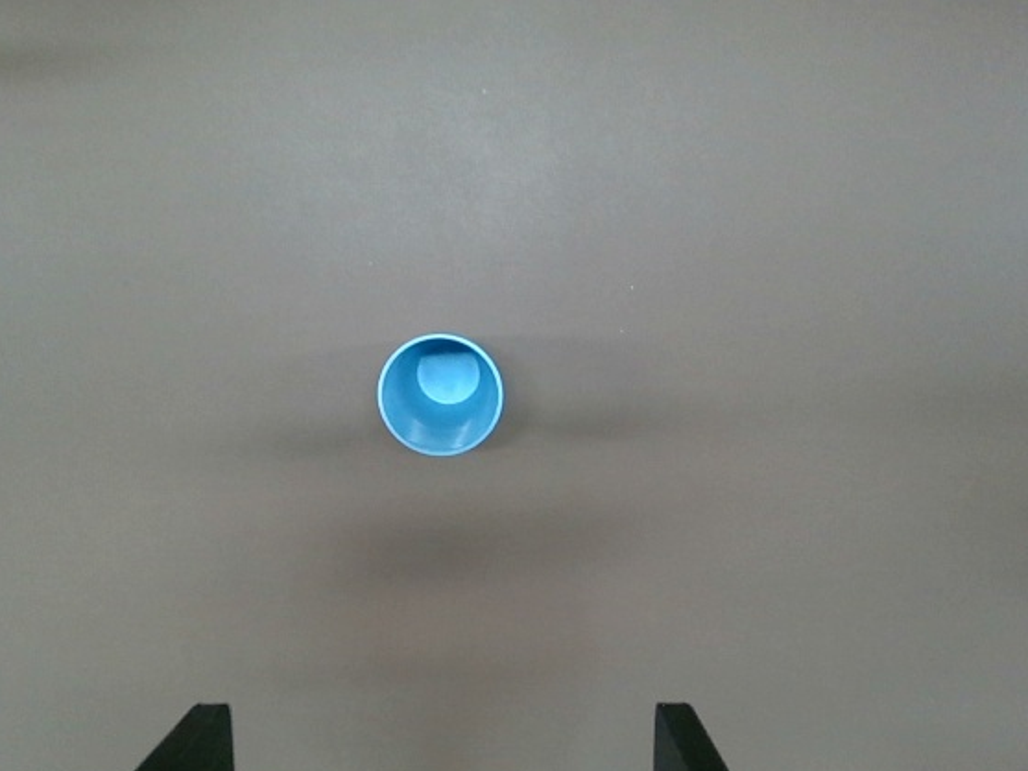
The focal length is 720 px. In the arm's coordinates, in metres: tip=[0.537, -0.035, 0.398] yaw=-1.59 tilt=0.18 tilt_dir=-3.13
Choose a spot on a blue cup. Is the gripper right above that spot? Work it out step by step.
Blue cup: at (442, 395)
Spot straight below the gripper: (473, 392)
Offset right in the picture ≈ -0.024 m
Offset up in the picture ≈ -0.003 m
Picture right, in the arm's axes = (cos(yaw), sin(yaw)) = (cos(-1.59), sin(-1.59)) = (-0.019, -1.000)
Picture up, in the arm's axes = (-sin(yaw), cos(yaw)) = (1.000, -0.019)
Move = offset right × picture right + offset up × picture up = -0.024 × (-0.019, -1.000) + (-0.003) × (1.000, -0.019) = (-0.003, 0.024) m
New position = tip + move = (0.537, -0.035) + (-0.003, 0.024) = (0.534, -0.011) m
Length of the move = √((-0.003)² + 0.024²) = 0.024 m
Lined up (within 0.02 m)? 0.024 ≥ 0.02, so no
